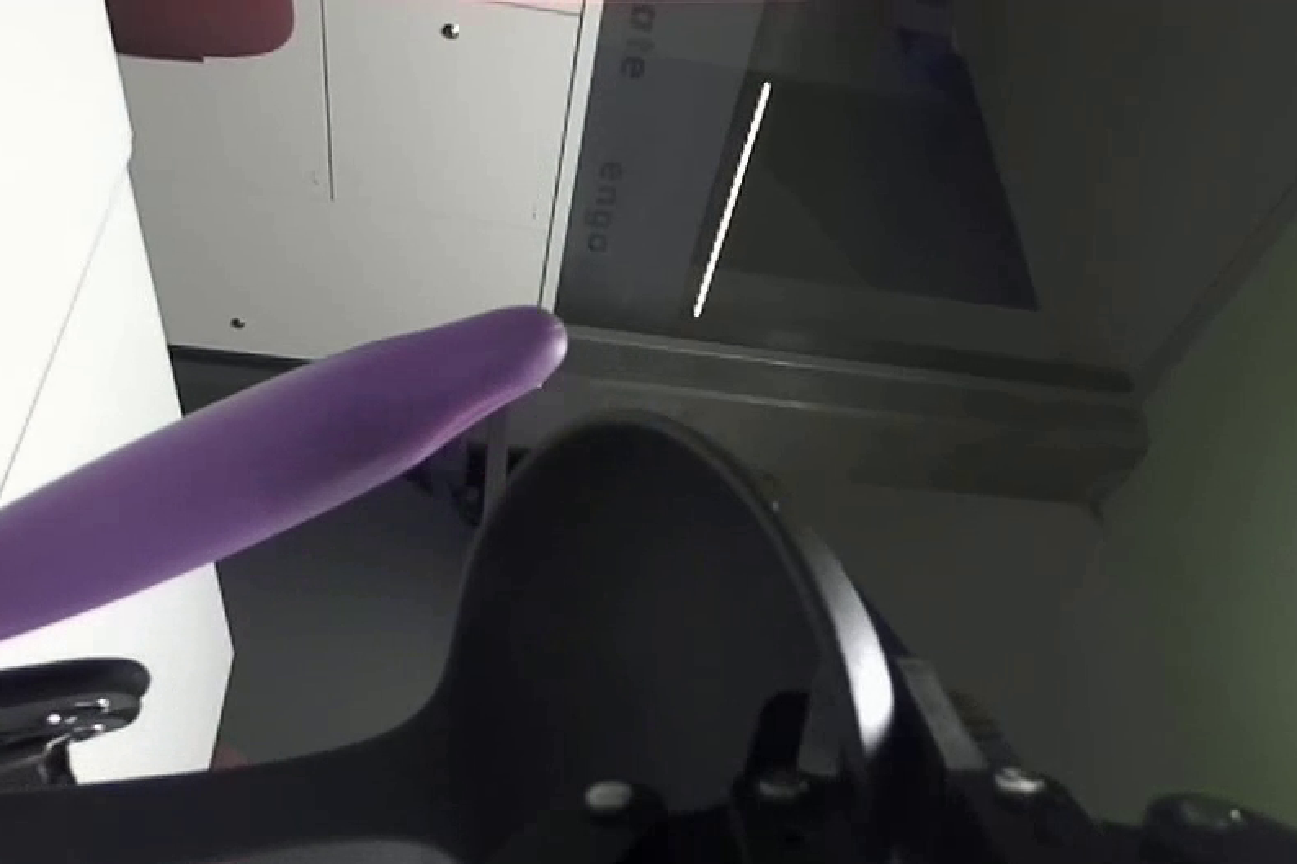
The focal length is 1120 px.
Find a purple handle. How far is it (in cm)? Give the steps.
Position in the image: (257, 463)
Opposite edges: (133, 442), (191, 569)
Size in the image = sqrt((191 - 133)^2 + (569 - 442)^2) = 140 px
Actual size ≈ 2.3 cm
Distance = focal length * actual size / size in the image = 1120 * 2.3 / 140 = 18.4 cm
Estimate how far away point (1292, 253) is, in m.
2.562
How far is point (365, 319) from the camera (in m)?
2.043
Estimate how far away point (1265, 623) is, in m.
2.608
